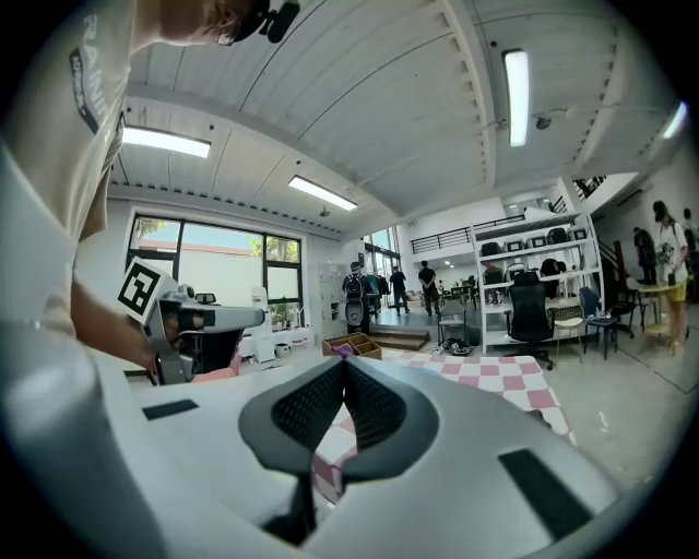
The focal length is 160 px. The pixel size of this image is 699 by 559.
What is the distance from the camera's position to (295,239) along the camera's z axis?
3.989 meters

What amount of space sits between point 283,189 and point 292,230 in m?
1.219

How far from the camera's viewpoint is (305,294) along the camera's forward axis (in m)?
3.835

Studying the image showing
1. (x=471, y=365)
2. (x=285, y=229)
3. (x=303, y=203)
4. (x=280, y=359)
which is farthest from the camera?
(x=285, y=229)

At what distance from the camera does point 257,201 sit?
2.654 metres

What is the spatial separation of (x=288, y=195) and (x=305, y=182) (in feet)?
3.104

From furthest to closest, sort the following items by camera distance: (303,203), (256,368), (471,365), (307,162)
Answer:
(303,203) → (256,368) → (307,162) → (471,365)

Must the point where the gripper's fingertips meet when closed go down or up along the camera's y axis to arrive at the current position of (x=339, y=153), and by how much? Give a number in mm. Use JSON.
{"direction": "up", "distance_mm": 1644}

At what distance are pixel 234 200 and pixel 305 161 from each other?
169.4cm

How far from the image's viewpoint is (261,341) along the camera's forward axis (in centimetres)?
254.2

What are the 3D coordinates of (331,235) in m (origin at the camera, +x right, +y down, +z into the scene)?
(-0.432, -1.082, 4.360)

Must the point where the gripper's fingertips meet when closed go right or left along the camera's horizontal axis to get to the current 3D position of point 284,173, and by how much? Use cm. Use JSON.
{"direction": "left", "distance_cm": 90.8}

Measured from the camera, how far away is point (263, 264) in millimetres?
3320

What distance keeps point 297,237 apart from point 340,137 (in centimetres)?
264.9

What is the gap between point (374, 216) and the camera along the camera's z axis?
148.83 inches

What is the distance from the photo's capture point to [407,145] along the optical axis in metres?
1.724

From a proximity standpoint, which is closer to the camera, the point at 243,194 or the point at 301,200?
the point at 243,194

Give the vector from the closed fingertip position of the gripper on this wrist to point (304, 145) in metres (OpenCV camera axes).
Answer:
(-0.505, -1.590, 1.515)

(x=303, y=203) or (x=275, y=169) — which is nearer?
(x=275, y=169)

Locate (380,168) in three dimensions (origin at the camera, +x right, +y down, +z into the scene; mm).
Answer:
(496, -1594, 2183)

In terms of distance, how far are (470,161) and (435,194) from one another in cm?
103.2

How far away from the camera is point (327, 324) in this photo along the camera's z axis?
3512mm

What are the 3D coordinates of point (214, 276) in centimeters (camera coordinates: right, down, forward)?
(-249.6, 3.0, 260.4)

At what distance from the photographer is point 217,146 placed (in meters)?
1.342

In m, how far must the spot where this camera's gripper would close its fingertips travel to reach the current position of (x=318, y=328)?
3.596

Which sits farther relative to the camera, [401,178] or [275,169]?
[401,178]

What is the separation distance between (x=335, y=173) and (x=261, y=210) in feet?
6.071
